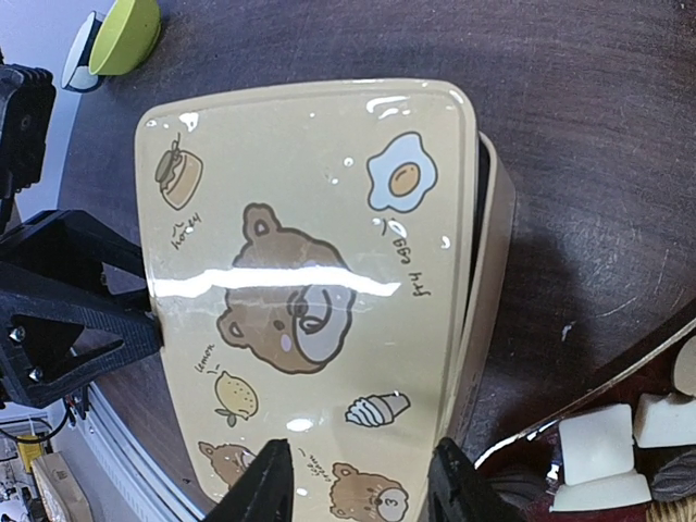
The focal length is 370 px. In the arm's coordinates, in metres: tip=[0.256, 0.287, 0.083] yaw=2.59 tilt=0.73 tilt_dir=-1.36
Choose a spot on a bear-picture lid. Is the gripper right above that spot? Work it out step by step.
Bear-picture lid: pixel (306, 283)
Going straight down, the gripper lands at: (398, 428)
Gap right in the picture ≈ -0.019 m
Gap up in the picture ≈ 0.048 m
Picture right, in the arm's axes = (cos(yaw), sin(yaw)) = (cos(2.59), sin(2.59)) = (-0.852, 0.524)
Picture up, in the arm's axes = (-sin(yaw), cos(yaw)) = (-0.524, -0.852)
Move = gap right * picture right + gap up * picture up = -0.019 * (-0.852, 0.524) + 0.048 * (-0.524, -0.852) = (-0.009, -0.051) m
Goal = tip + move = (0.256, 0.287) + (-0.009, -0.051) = (0.247, 0.236) m
Length of the move = sqrt((-0.009)^2 + (-0.051)^2) = 0.052 m
Lined up (within 0.02 m)? 0.052 >= 0.02, so no
